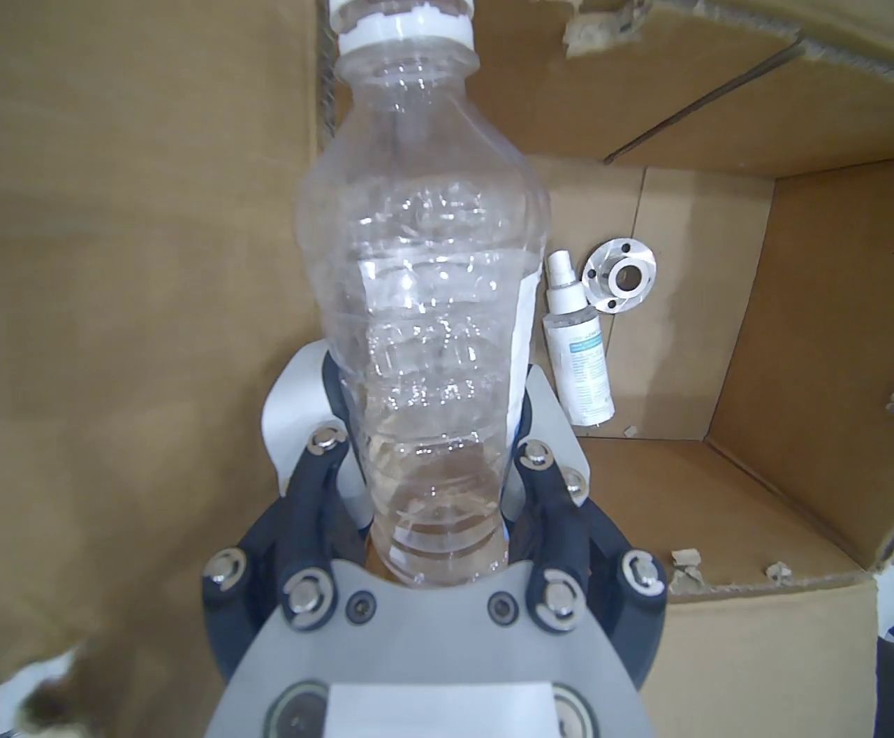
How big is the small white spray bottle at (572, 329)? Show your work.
Actual size ≈ 14.9 cm
Opposite edges: (559, 250), (588, 425)
Apparent size = √((588 - 559)² + (425 - 250)²) = 177 px
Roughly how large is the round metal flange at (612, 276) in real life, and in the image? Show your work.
Actual size ≈ 5.9 cm
Opposite edges: (584, 285), (655, 264)
Apparent size = √((655 - 584)² + (285 - 264)²) = 74 px
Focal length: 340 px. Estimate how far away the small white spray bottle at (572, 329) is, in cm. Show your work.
Depth = focal length × actual size / apparent size = 340 × 14.9 / 177 = 28.6 cm
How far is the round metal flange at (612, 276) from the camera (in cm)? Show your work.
Depth = focal length × actual size / apparent size = 340 × 5.9 / 74 = 27.1 cm
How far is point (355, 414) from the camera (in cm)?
9.9
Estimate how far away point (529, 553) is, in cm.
7.4
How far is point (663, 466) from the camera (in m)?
0.274
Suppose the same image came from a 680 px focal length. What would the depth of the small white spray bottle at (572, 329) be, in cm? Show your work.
Depth = focal length × actual size / apparent size = 680 × 14.9 / 177 = 57.2 cm
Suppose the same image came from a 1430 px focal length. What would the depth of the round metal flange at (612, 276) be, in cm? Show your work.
Depth = focal length × actual size / apparent size = 1430 × 5.9 / 74 = 114.0 cm
